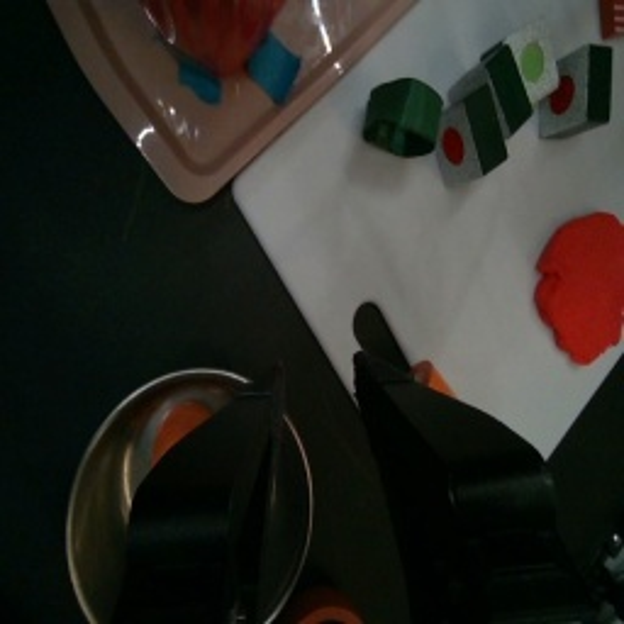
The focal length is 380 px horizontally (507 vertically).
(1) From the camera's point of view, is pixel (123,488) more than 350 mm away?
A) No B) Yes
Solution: A
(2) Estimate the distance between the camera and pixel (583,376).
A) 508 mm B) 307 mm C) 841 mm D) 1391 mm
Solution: B
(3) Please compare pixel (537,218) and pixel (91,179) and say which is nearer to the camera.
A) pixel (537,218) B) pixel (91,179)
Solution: B
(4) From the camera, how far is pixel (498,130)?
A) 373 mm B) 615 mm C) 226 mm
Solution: C
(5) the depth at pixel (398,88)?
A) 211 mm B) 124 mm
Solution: A
